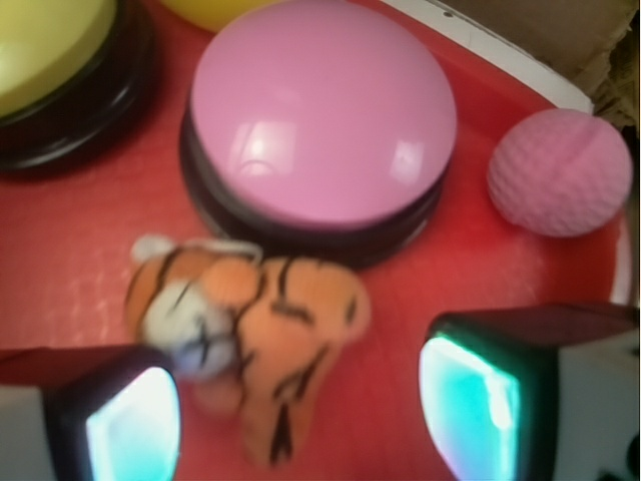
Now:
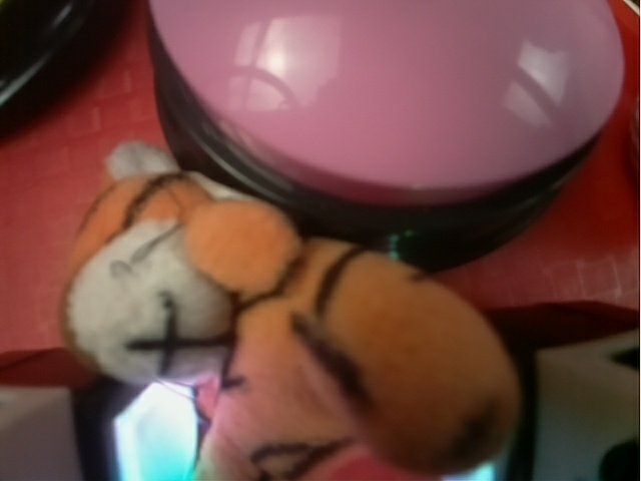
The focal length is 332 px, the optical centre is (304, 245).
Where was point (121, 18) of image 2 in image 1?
[156, 92]
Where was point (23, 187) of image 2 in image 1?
[84, 207]
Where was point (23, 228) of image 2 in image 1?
[85, 236]
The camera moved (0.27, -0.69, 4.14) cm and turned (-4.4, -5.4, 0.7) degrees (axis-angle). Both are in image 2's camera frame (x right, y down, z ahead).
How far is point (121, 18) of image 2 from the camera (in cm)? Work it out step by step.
Same point in image 1: (156, 92)
Lens distortion: too large to triangulate
Depth ≈ 8.1 cm
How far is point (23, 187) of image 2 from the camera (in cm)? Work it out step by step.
Same point in image 1: (84, 207)
Lens distortion: too large to triangulate
Depth ≈ 7.5 cm
